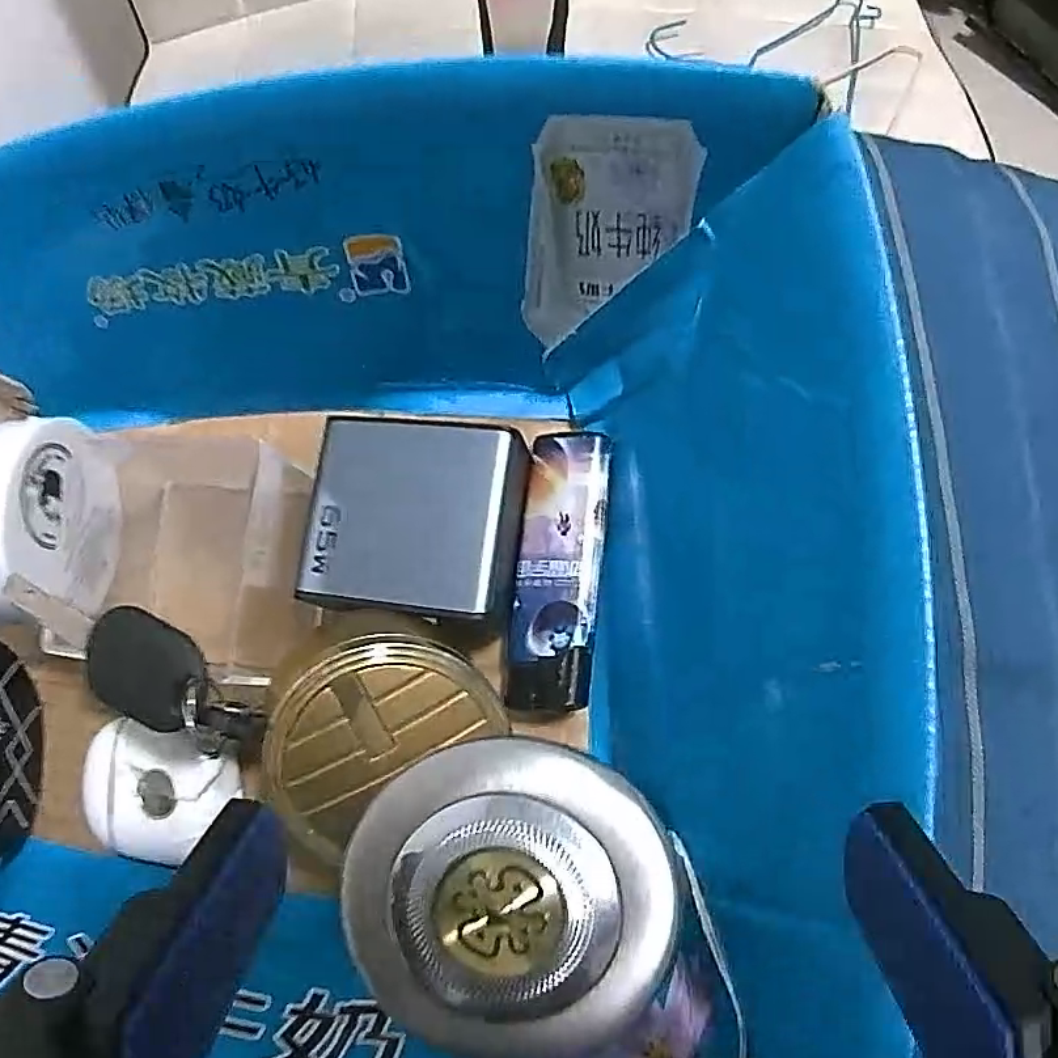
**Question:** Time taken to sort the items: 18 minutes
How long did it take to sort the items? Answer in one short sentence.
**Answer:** Sorting the items took 18 minutes.

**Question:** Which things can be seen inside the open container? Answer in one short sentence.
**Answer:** It holds a grey block marked 65W, a clear plastic case, a round gold item, a silver-topped round item, a dark key fob, a small cylinder with a colourful wrapper and some white items.

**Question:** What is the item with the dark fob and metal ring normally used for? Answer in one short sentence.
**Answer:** It is normally used for unlocking something, such as a door or a vehicle.

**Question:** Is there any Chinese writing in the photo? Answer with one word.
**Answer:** Yes

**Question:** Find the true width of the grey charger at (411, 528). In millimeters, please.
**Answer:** 59 millimetres, roughly.

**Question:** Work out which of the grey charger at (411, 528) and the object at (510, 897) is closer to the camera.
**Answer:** I'd say the object at (510, 897).

